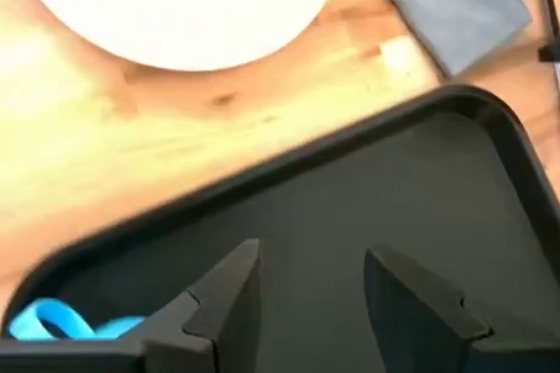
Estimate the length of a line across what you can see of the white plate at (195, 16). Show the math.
Actual size ≈ 19.6 cm
Edge pixels: (57, 16), (314, 16)
Apparent size = 314 - 57 = 257 px
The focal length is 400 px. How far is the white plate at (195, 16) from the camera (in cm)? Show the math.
Depth = focal length × actual size / apparent size = 400 × 19.6 / 257 = 30.5 cm
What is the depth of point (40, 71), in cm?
30.7
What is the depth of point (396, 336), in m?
0.084
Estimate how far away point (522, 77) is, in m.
0.401
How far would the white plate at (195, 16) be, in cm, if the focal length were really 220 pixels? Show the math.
Depth = focal length × actual size / apparent size = 220 × 19.6 / 257 = 16.8 cm
